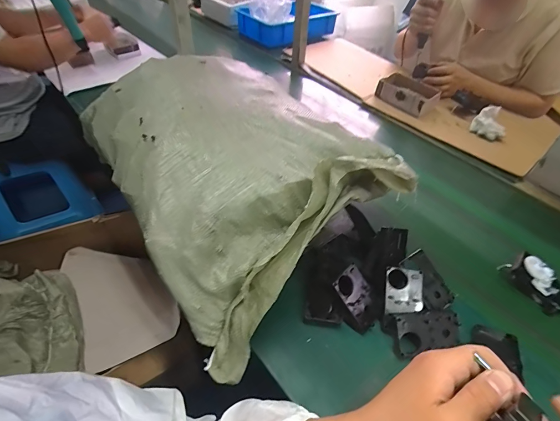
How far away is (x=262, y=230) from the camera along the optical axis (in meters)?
0.500

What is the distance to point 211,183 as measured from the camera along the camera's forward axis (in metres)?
0.483

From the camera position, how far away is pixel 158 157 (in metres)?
0.501

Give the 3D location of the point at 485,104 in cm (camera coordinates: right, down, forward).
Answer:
(66.7, -34.4, 103.7)

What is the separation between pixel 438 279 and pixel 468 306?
0.065m

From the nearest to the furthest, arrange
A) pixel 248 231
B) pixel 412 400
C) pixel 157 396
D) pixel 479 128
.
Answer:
pixel 412 400, pixel 157 396, pixel 248 231, pixel 479 128

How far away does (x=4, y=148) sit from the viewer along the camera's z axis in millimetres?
1269

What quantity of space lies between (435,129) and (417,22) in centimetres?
40.9

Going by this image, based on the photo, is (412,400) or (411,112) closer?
(412,400)

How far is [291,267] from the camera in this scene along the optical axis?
0.436m

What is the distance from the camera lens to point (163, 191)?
0.478 m

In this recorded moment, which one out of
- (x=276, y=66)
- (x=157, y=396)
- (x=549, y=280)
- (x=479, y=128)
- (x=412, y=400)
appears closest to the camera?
(x=412, y=400)

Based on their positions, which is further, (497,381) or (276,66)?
(276,66)

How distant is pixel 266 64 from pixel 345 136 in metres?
1.053

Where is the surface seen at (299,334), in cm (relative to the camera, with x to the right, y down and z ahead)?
(3.1, 19.7, 51.2)

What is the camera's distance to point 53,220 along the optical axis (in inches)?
59.31

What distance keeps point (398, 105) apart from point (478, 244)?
60.0cm

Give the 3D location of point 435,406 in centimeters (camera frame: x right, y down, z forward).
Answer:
(11.1, 14.0, 23.0)

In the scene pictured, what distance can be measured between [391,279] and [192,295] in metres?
0.316

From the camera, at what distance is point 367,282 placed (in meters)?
0.536

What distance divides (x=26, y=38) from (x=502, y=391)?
1.850 m

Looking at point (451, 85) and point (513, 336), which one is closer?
point (513, 336)

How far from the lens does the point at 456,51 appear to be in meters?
1.296
